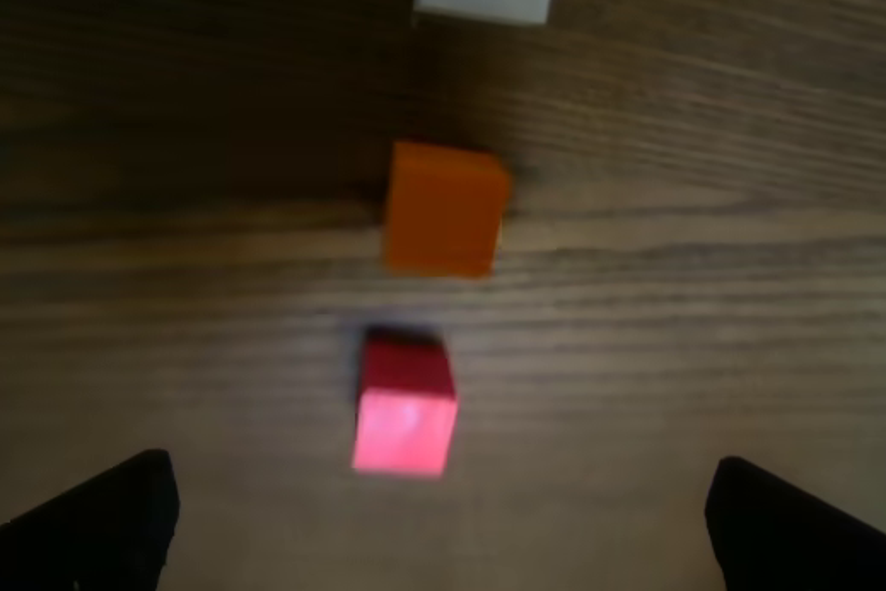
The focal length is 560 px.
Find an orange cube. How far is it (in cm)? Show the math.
Pixel: (446, 207)
Endpoints: (386, 204), (502, 218)
Size in the image = sqrt((502 - 386)**2 + (218 - 204)**2) = 117 px
Real size ~ 2.6 cm
Depth = focal length * real size / size in the image = 560 * 2.6 / 117 = 12.4 cm
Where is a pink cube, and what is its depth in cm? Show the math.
Pixel: (405, 424)
Endpoints: (401, 474), (412, 329)
Size in the image = sqrt((412 - 401)**2 + (474 - 329)**2) = 145 px
Real size ~ 4.1 cm
Depth = focal length * real size / size in the image = 560 * 4.1 / 145 = 15.8 cm
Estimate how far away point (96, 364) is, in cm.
15.8
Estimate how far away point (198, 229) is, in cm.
14.6
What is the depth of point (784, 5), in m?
0.139
